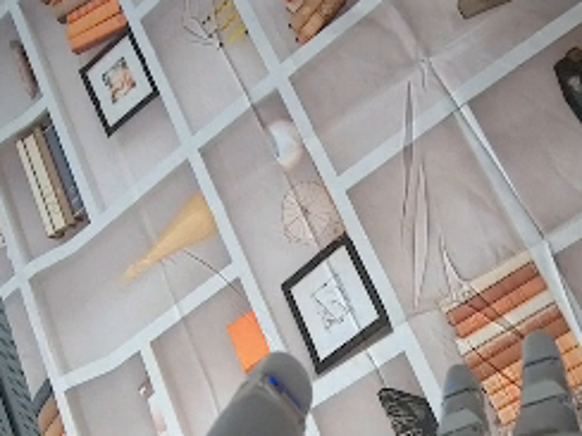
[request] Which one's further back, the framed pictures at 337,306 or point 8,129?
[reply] point 8,129
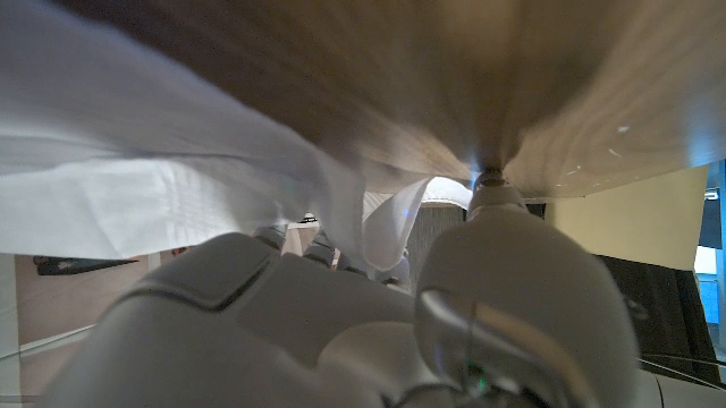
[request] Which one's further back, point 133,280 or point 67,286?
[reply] point 133,280
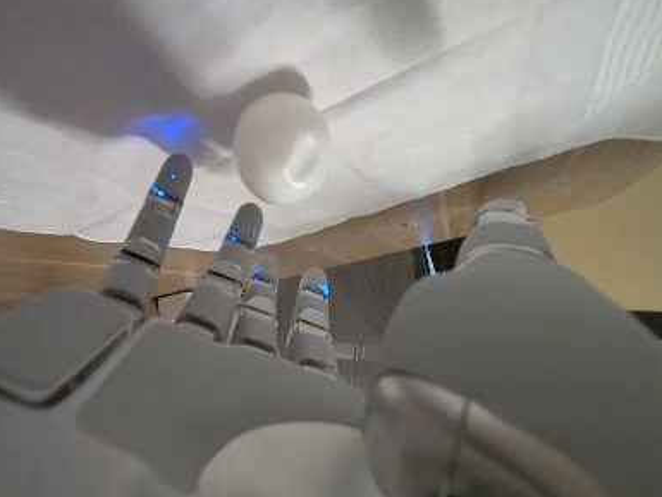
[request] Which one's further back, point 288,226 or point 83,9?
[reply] point 288,226
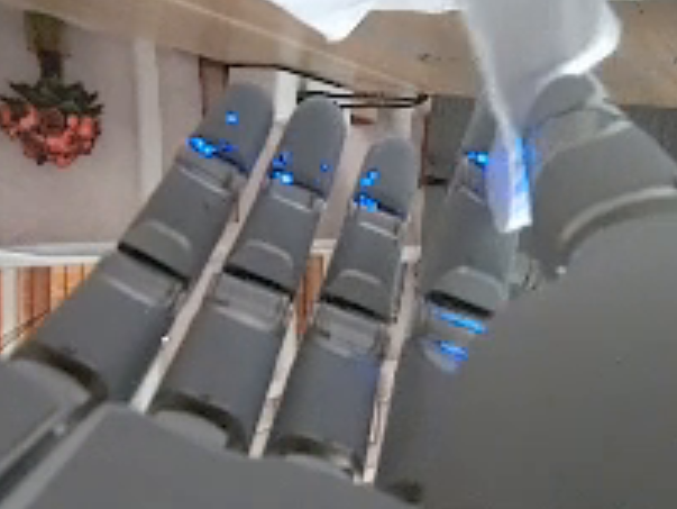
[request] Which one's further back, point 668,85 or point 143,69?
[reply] point 143,69
